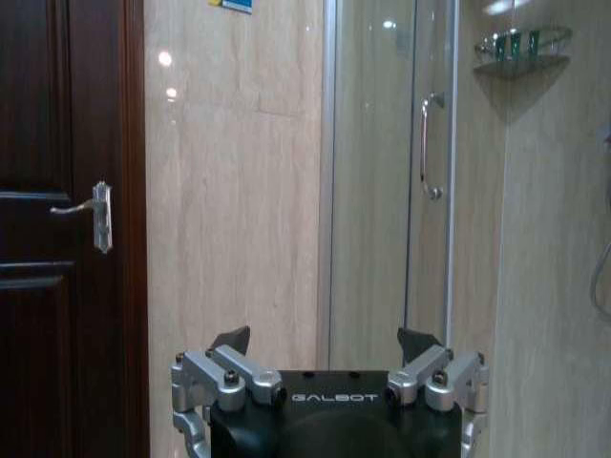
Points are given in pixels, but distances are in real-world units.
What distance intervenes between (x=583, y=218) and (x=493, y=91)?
0.466 metres

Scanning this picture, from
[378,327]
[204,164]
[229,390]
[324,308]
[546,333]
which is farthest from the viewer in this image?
[546,333]

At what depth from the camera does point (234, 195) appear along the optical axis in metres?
0.860

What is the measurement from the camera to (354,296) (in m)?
0.832

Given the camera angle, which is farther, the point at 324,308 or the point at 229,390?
the point at 324,308

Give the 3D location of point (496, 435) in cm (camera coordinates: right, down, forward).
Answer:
(74.3, 60.9, 123.1)

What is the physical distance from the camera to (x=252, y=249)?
88.4 centimetres

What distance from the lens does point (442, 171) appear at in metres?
0.582

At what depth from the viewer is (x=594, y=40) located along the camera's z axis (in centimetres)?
98.7

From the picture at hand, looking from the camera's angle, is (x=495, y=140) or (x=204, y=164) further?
(x=495, y=140)

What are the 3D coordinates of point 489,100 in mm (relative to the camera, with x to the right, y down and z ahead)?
(696, -383, 1206)

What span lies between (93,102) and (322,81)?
0.622 m

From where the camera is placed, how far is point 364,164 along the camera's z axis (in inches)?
31.77

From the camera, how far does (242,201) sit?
2.852 feet

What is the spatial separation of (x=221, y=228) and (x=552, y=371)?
3.799 feet

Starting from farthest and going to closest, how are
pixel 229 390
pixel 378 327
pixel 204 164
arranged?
pixel 204 164 → pixel 378 327 → pixel 229 390

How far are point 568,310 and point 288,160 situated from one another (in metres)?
0.997

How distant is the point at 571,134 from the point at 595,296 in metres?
0.403

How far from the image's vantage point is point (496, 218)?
4.097 ft

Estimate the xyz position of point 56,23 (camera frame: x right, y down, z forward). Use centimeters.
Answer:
(-62.7, -38.6, 76.7)

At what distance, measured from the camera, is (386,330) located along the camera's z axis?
0.700 m

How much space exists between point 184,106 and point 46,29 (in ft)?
1.141

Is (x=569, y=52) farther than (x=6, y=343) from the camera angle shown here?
Yes
